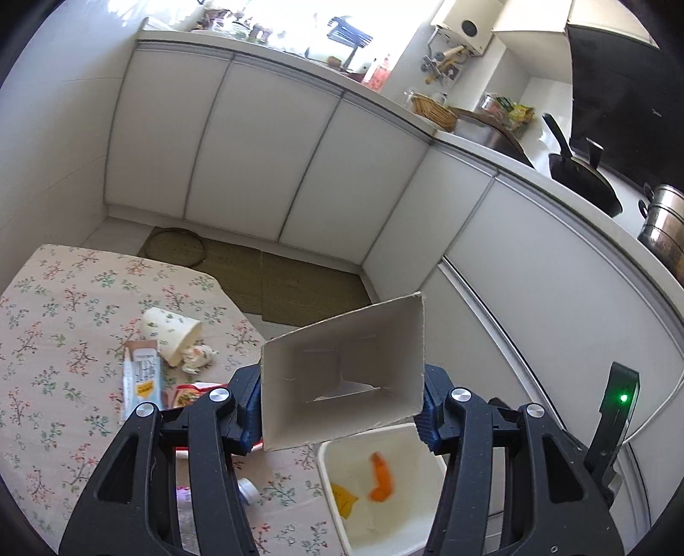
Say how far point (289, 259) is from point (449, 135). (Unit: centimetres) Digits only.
81.9
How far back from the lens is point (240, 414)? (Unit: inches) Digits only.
2.7
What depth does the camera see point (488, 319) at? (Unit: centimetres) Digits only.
57.8
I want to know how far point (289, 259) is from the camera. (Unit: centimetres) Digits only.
112.9
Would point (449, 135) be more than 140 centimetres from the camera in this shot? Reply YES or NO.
NO
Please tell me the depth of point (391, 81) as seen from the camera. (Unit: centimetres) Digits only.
114.3
